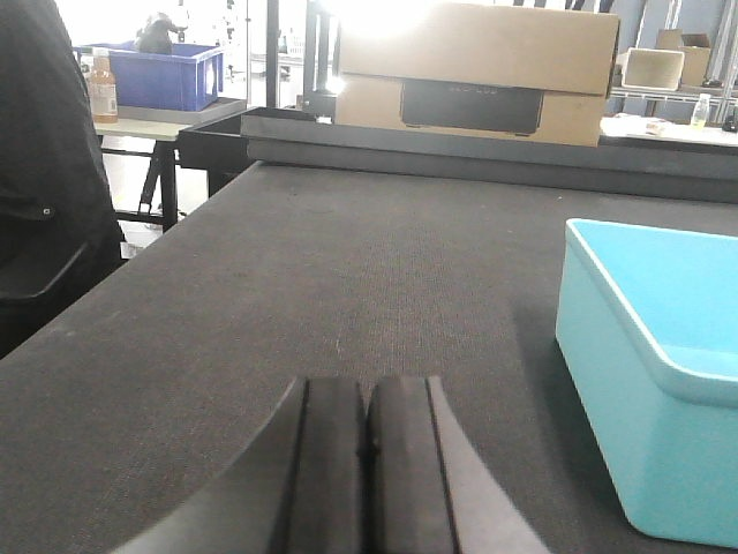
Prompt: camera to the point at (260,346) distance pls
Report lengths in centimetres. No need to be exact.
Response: Approximately 43 centimetres

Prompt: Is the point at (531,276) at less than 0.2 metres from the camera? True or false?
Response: False

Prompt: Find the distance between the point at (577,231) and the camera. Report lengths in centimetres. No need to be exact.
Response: Approximately 42 centimetres

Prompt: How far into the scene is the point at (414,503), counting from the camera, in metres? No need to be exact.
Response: Approximately 0.08 metres

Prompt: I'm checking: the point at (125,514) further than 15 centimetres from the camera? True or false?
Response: True

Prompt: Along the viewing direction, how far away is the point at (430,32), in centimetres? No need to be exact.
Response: Approximately 92 centimetres

